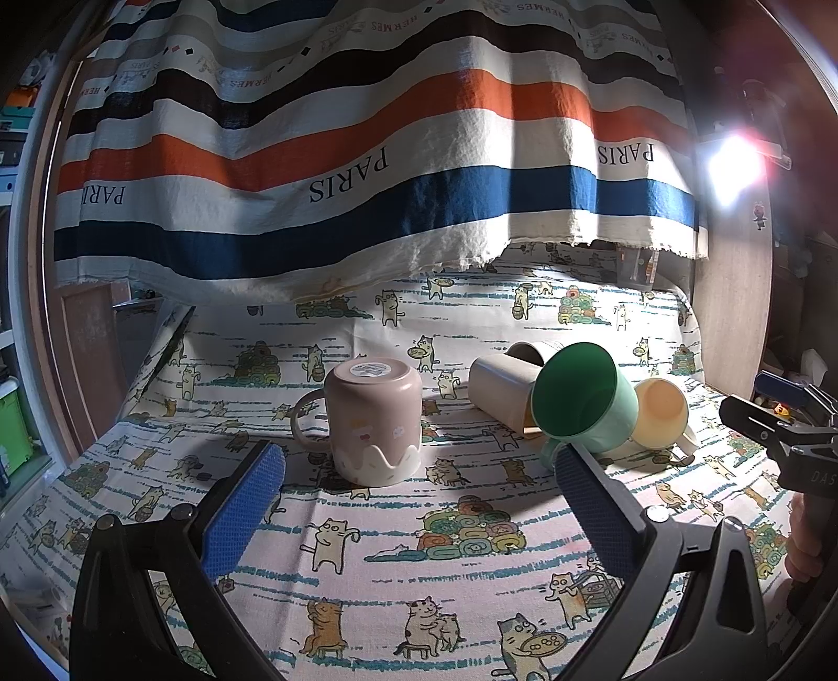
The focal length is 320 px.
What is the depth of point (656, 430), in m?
0.261
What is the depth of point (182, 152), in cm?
28.7
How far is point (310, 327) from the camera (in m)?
0.438
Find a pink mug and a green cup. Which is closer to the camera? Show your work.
Pink mug: pixel (373, 396), depth ≈ 23.3 cm
Green cup: pixel (583, 398), depth ≈ 28.7 cm
Depths: 23.3 < 28.7
Closer to the camera: pink mug
